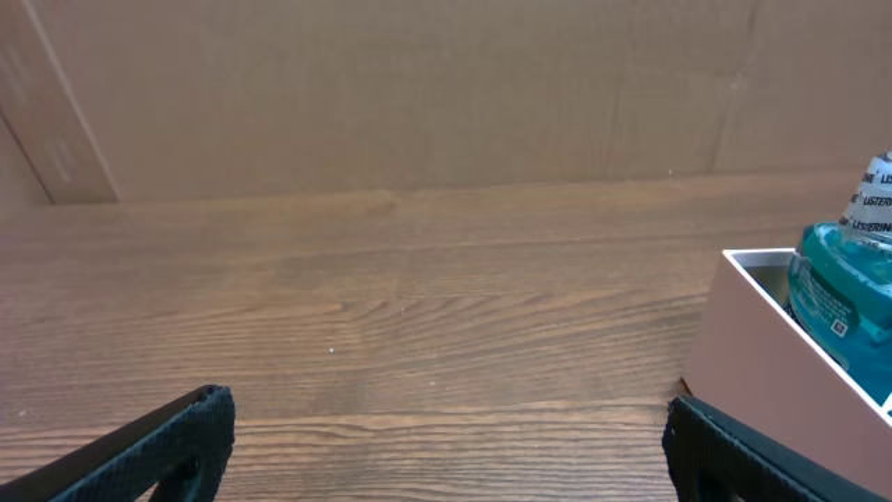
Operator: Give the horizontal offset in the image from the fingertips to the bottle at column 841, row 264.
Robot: Just about 17.3 centimeters to the right.
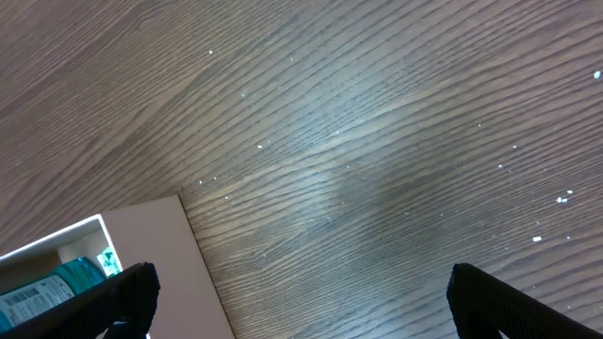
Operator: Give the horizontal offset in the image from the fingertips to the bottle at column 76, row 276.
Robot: Just about 24.7 centimeters to the left.
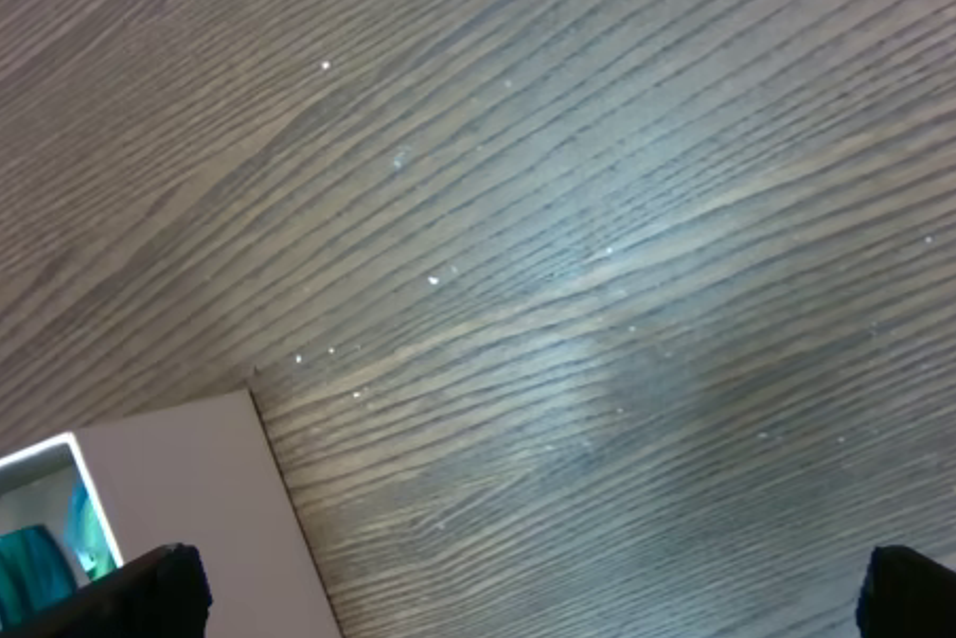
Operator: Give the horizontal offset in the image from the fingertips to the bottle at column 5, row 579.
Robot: Just about 25.0 centimeters to the left.
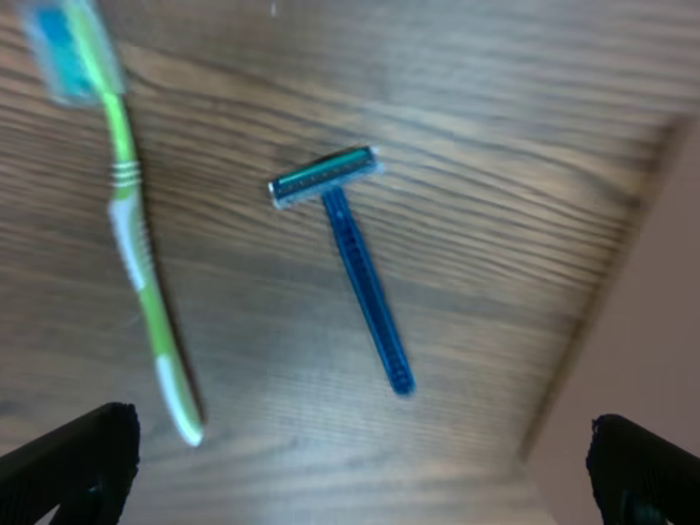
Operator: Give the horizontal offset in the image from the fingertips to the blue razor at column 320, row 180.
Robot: Just about 1.6 centimeters to the left.
